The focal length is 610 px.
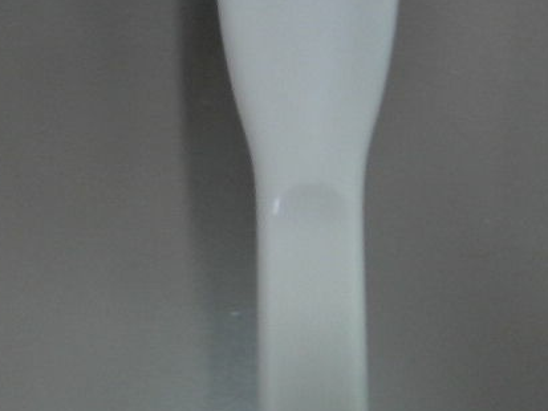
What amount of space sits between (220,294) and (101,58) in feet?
0.391

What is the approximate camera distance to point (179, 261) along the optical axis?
28.4cm

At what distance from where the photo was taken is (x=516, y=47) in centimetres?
26.5

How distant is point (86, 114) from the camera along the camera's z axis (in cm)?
26.3

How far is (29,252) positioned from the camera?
0.278 meters

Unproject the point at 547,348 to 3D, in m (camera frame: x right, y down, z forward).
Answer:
(0.134, 0.070, 0.305)

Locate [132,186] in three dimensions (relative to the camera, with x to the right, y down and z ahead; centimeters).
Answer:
(-6.4, -0.9, 27.3)

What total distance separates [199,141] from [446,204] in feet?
0.380

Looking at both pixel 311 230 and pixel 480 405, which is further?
pixel 480 405

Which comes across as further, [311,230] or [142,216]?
[142,216]

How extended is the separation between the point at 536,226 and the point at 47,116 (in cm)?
22.6

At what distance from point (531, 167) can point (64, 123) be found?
20.9cm

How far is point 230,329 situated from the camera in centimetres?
29.4

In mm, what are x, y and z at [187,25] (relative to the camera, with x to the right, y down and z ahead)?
(-36, -75, 256)

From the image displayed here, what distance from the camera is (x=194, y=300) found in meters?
0.289

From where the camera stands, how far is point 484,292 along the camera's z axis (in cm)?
29.5

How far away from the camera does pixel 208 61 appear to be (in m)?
0.260

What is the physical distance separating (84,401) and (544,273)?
231 millimetres

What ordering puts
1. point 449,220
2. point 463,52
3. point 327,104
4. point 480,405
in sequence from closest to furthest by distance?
point 327,104
point 463,52
point 449,220
point 480,405

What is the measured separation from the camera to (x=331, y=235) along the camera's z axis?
0.121 metres

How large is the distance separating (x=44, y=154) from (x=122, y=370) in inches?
4.35

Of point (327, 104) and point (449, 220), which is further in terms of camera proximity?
point (449, 220)

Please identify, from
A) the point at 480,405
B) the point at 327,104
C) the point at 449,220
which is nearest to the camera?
the point at 327,104
